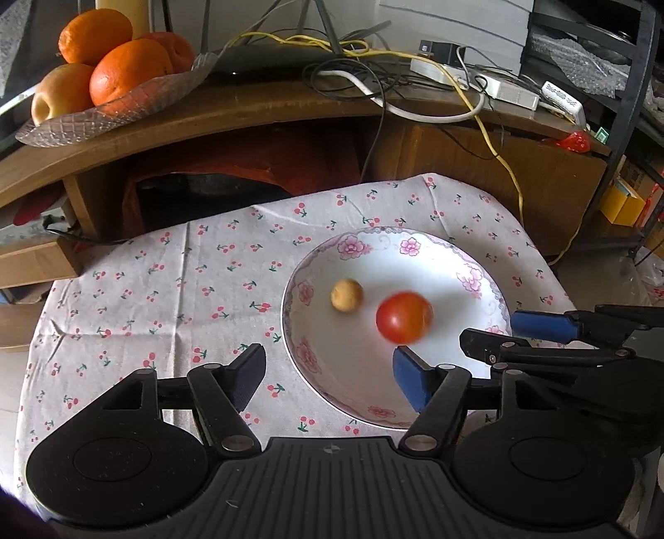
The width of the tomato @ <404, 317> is 4.1 centimeters.
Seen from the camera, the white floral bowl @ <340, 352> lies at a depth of 23.0 centimeters.
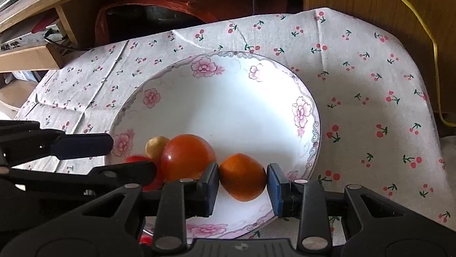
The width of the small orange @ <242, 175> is 2.7 centimeters.
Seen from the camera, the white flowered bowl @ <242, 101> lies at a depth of 23.8 centimeters.
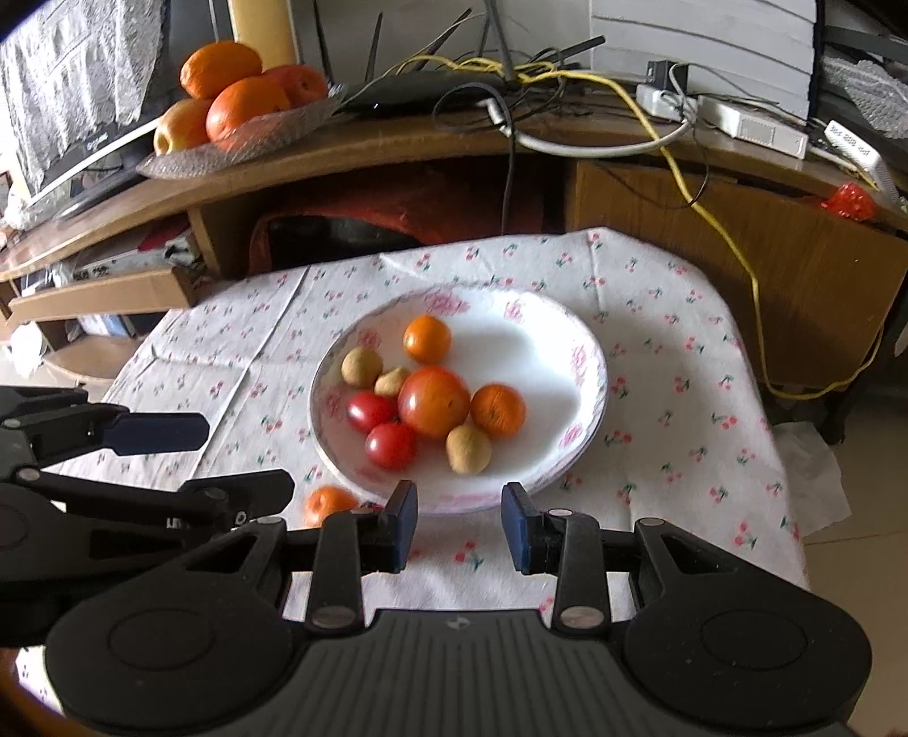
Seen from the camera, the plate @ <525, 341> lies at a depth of 29.2 centimeters.
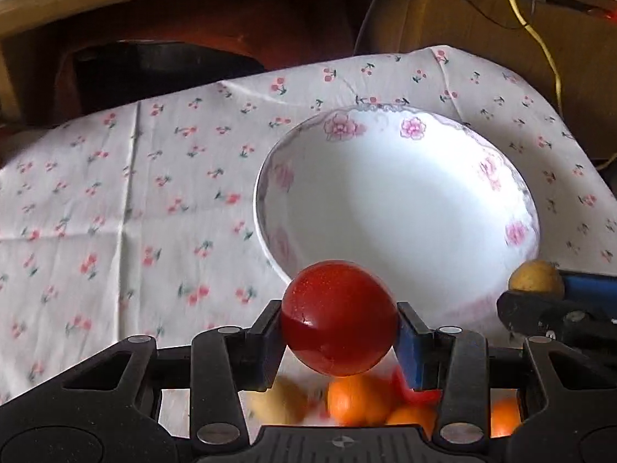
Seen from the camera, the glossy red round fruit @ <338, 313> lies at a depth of 12.5 centimeters.
